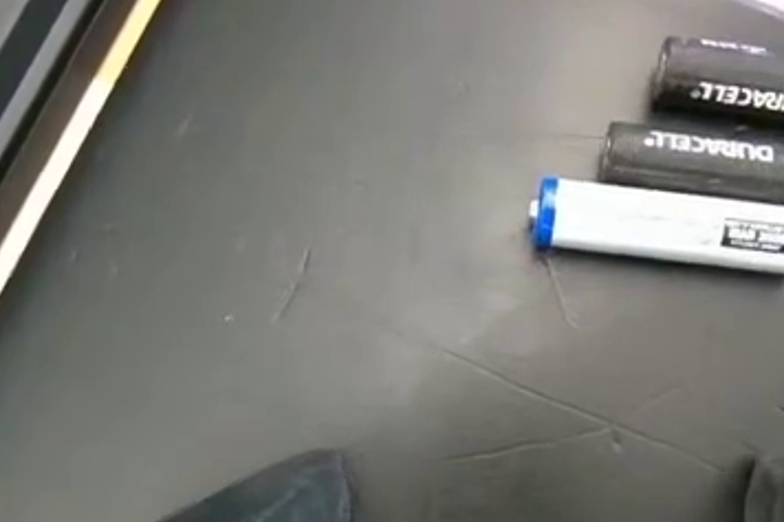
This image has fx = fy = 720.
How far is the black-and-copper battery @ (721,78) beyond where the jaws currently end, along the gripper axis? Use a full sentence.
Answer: Along the tool axis, the black-and-copper battery @ (721,78) sits beyond the tool tip by 2.0 centimeters.
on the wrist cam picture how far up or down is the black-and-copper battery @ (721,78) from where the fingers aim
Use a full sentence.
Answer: Looking through the wrist camera, the vertical separation between the gripper's forward line and the black-and-copper battery @ (721,78) is 5.9 centimeters up.
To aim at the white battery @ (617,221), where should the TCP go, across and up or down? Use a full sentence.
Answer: Lining the jaws up with the white battery @ (617,221) requires a translation of 0.9 centimeters to the right and 4.0 centimeters up.
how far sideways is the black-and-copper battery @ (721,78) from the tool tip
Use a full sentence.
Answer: The lateral offset of the black-and-copper battery @ (721,78) from the gripper fingertips is 2.6 centimeters to the right.
